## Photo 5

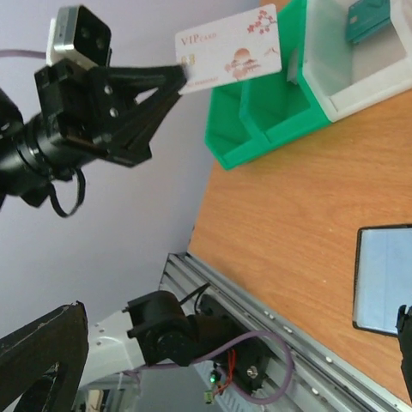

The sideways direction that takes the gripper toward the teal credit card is right.
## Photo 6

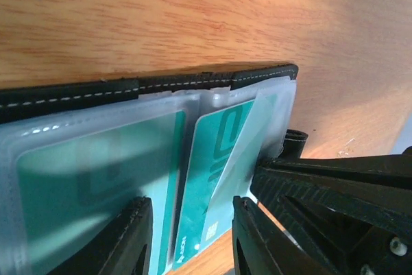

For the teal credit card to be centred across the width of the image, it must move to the right.
